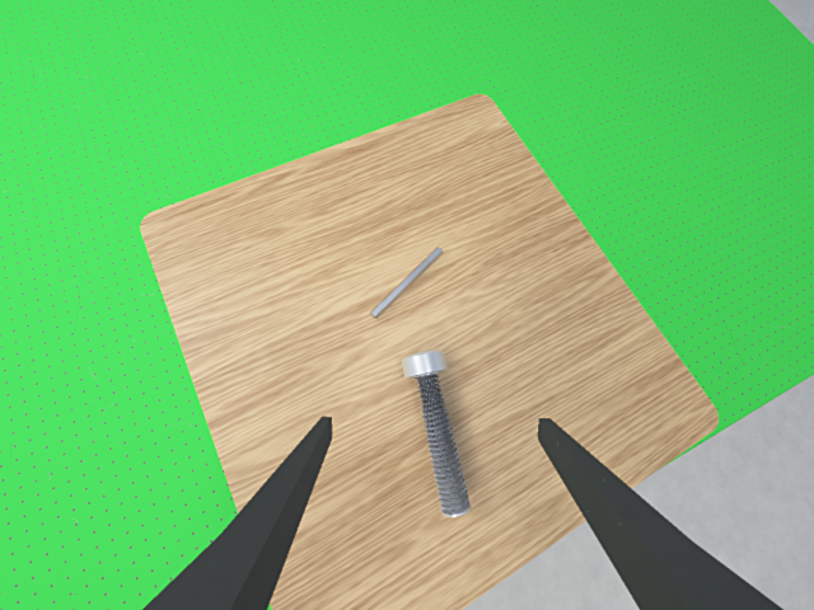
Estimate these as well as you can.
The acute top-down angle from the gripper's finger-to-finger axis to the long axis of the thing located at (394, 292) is 47°.
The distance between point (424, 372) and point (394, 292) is 7.1 cm.
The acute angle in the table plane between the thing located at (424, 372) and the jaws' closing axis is 78°.
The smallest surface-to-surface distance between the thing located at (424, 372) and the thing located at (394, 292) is 3.8 cm.
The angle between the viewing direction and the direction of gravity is 16°.
